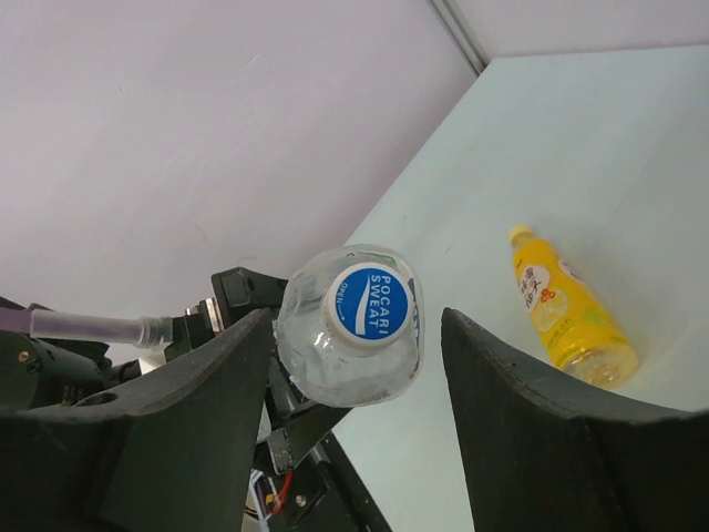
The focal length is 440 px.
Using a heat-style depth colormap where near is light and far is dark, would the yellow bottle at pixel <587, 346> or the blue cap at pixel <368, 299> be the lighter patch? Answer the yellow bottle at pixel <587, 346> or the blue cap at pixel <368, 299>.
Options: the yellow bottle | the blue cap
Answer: the blue cap
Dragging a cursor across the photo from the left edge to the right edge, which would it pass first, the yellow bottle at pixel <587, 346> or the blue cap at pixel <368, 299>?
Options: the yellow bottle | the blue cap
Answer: the blue cap
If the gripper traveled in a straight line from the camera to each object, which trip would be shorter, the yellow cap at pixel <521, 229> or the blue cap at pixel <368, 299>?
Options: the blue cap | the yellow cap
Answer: the blue cap
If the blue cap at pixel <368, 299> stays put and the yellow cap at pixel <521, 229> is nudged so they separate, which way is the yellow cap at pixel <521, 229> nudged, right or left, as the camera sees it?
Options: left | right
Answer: right
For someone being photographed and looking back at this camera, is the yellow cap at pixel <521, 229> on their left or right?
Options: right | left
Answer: left
